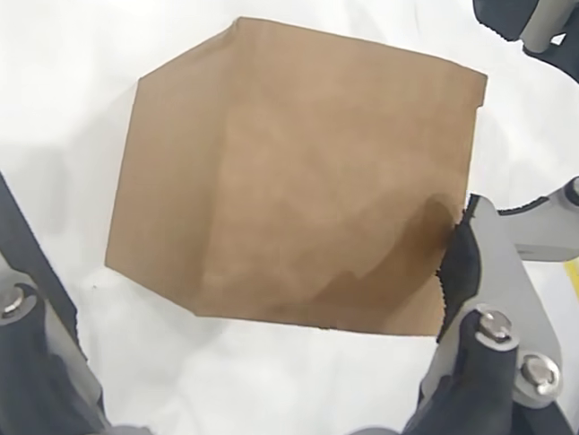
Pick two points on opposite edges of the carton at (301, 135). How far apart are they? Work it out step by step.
Actual size ~ 7.5 cm
Opposite edges: (265, 321), (322, 31)
Apparent size = sqrt((322 - 265)**2 + (321 - 31)**2) = 296 px
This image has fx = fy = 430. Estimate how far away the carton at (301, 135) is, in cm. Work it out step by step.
Distance = focal length * actual size / apparent size = 430 * 7.5 / 296 = 10.9 cm
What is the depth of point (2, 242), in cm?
8.8
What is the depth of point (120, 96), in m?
0.171
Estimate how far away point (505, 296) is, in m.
0.086
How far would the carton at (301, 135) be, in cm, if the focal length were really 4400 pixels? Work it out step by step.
Distance = focal length * actual size / apparent size = 4400 * 7.5 / 296 = 111.5 cm
